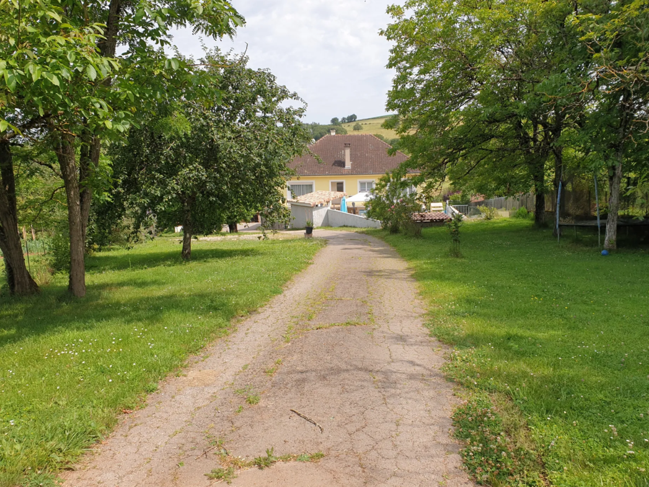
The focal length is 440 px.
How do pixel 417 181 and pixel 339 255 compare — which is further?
pixel 417 181

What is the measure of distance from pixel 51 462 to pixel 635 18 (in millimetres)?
14645

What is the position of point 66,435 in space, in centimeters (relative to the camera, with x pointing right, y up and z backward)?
(-216, -161, -373)

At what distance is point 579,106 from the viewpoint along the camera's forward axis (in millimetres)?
13200

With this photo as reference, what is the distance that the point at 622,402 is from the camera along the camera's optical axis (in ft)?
12.5

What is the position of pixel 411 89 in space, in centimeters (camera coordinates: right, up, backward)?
(380, 668, -1893)

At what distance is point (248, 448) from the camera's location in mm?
3579

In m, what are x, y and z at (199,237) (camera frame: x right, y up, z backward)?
(-9.07, 0.41, -32.20)

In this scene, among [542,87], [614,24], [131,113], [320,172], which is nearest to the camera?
[131,113]

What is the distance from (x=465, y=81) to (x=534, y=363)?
15.5m

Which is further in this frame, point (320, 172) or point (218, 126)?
point (320, 172)

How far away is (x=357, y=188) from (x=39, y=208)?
35851 mm

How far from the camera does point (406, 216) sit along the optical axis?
74.0 ft

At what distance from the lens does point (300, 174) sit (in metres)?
45.7

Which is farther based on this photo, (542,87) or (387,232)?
(387,232)

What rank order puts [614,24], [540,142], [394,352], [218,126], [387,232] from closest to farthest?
[394,352] < [614,24] < [218,126] < [540,142] < [387,232]

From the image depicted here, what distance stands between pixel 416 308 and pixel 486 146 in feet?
47.3

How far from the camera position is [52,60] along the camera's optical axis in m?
5.07

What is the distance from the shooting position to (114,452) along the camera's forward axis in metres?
3.65

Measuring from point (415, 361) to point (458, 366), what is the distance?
20.9 inches

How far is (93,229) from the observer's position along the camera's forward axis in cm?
1539

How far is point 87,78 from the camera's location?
20.4ft

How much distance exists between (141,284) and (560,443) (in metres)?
10.1
